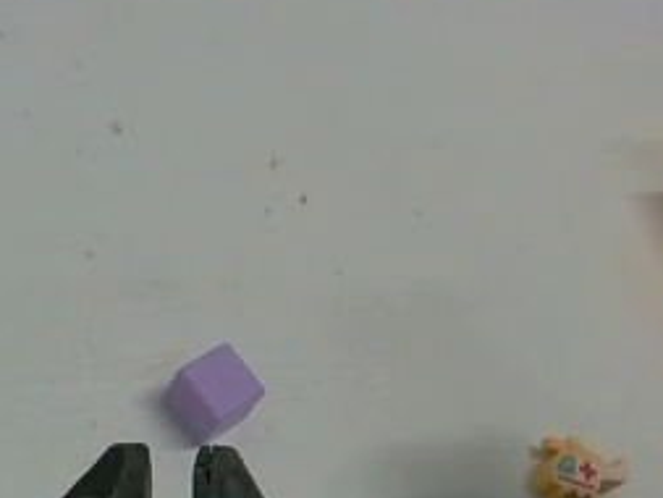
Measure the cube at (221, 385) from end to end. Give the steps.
Real span ~ 3.7 cm
Edge pixels: (180, 419), (245, 367)
Apparent span = sqrt((245 - 180)**2 + (419 - 367)**2) = 83 px
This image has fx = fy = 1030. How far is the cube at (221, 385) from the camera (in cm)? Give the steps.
Distance from the camera = focal length * real span / apparent span = 1030 * 3.7 / 83 = 45.9 cm
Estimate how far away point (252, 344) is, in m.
0.49
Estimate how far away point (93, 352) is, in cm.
46.1
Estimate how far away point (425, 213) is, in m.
0.56
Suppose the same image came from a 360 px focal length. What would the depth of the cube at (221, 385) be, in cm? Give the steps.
Distance from the camera = focal length * real span / apparent span = 360 * 3.7 / 83 = 16.0 cm
